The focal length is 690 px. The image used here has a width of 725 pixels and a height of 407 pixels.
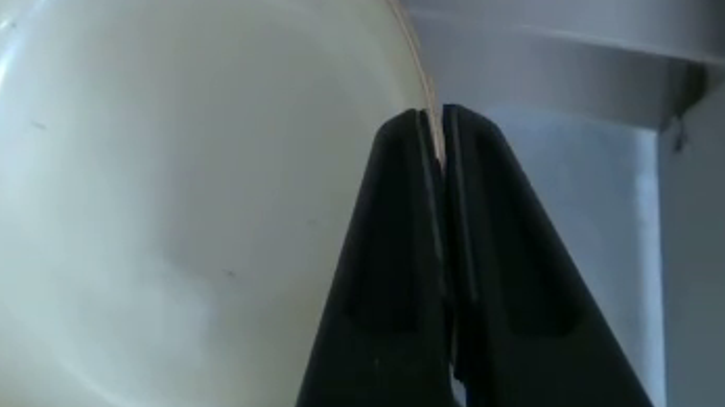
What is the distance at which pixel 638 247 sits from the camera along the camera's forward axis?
0.95 meters

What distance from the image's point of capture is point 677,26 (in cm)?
57.2

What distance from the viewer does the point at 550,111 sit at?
93.3cm

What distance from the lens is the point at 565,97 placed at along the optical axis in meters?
0.92

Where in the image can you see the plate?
[118, 168]

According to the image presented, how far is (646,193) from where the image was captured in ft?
3.12

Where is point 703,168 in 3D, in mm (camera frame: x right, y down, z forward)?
(347, -36, 682)

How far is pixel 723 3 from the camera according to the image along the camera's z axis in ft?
1.84

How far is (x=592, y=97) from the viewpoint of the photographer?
91.0 centimetres

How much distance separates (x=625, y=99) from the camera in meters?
0.90
